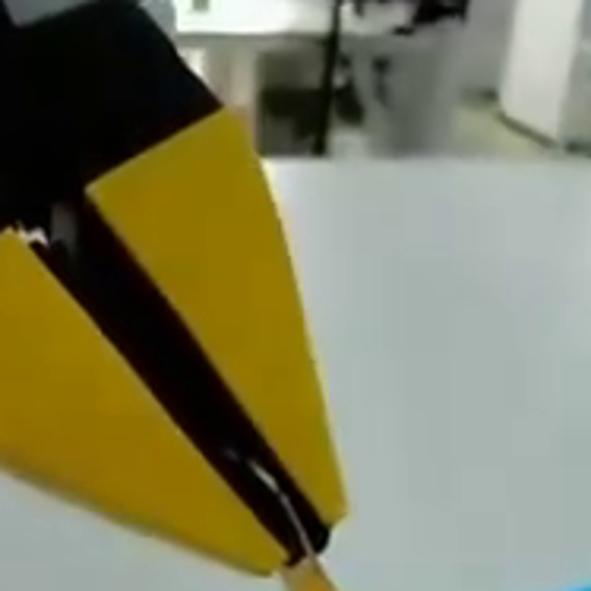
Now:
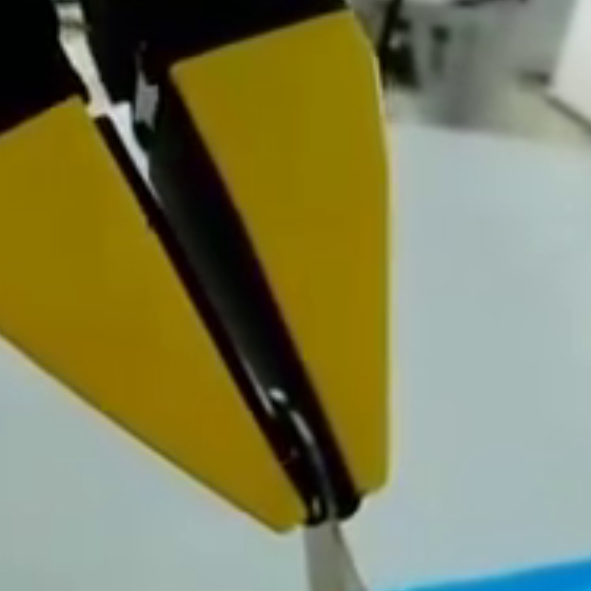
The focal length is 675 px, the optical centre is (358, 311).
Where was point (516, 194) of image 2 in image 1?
[469, 217]
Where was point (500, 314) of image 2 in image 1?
[464, 342]
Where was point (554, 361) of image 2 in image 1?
[524, 383]
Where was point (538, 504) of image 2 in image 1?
[522, 534]
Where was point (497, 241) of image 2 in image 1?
[454, 267]
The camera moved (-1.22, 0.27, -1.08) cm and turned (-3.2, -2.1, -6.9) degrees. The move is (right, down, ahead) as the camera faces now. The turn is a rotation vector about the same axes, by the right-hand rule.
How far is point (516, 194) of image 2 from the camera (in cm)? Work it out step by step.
In image 1: (469, 217)
Lens distortion: small
Corrected for the turn = (469, 217) rotated by (3.2, 2.1, 6.9) degrees = (509, 193)
Shift in x = 509 - 516 = -7 px, too small to triangulate
Depth ≈ 63.3 cm
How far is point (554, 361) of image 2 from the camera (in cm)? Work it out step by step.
In image 1: (524, 383)
Lens distortion: too large to triangulate
Depth ≈ 41.2 cm
